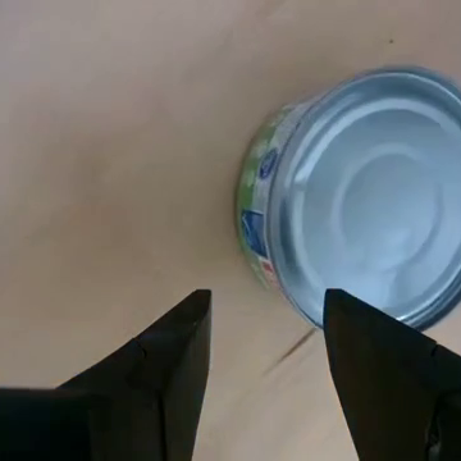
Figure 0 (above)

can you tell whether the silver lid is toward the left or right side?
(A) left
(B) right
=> B
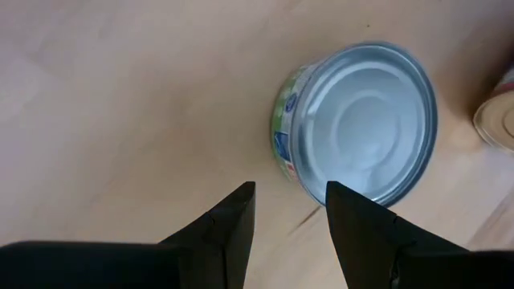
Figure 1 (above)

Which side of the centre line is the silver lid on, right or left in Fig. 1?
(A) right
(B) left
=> A
